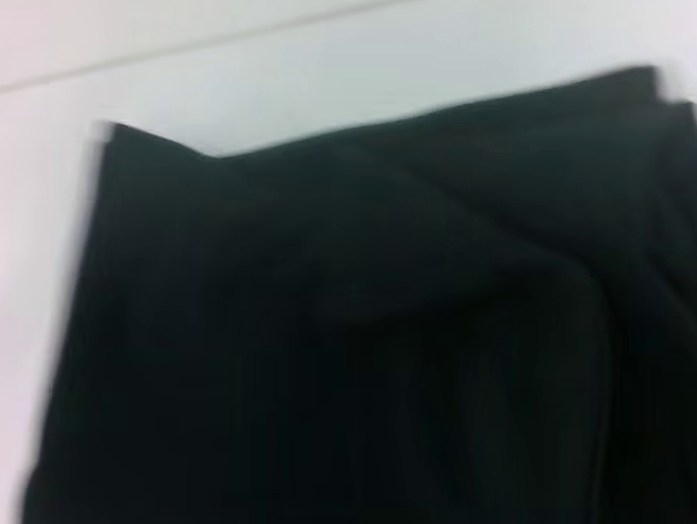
Is distance camera to the surface at (667,331) smaller than 480 millimeters? Return a boolean.
True

For my depth test, please say which of the surface at (489,109) and the surface at (45,146) is the farther object.
The surface at (45,146).

How far is the surface at (472,169) away from the surface at (667,331)?
Roughly 103 millimeters.

Let me check the distance from the surface at (420,178) to the surface at (569,182).
Roughly 66 millimeters.

Find the depth of the surface at (472,169).
Roughly 308 millimeters.

